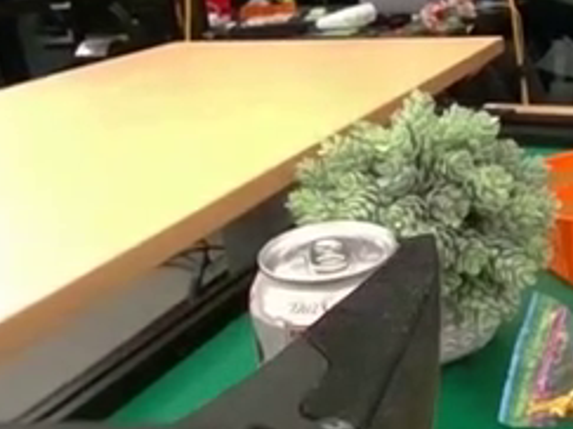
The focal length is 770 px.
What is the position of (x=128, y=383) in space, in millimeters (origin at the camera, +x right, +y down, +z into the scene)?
(-85, 94, 462)

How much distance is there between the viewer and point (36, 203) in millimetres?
758

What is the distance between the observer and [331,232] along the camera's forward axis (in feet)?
1.059

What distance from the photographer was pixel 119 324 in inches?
23.72

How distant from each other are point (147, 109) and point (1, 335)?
0.578 meters

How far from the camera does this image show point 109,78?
4.369 ft

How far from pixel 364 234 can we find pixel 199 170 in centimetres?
47.5

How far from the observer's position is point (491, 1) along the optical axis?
92.96 inches

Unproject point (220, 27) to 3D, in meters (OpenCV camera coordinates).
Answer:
(-0.193, -0.575, 2.372)

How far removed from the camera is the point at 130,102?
44.20 inches

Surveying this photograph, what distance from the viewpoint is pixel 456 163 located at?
385 millimetres

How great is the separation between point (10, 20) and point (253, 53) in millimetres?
2601

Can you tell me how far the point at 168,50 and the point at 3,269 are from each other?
996 mm

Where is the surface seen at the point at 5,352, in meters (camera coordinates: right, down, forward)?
(-0.177, 0.088, 0.545)

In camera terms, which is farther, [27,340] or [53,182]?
[53,182]

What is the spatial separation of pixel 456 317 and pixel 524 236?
54 mm

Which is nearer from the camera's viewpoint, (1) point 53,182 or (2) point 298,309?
(2) point 298,309

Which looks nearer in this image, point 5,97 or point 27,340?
point 27,340

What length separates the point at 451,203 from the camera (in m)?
0.371

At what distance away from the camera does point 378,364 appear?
0.231 feet

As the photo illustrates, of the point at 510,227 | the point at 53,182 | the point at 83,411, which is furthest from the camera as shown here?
the point at 53,182

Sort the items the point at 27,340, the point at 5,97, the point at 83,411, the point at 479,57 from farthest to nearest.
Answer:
the point at 5,97, the point at 479,57, the point at 27,340, the point at 83,411

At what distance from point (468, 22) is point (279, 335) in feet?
6.816
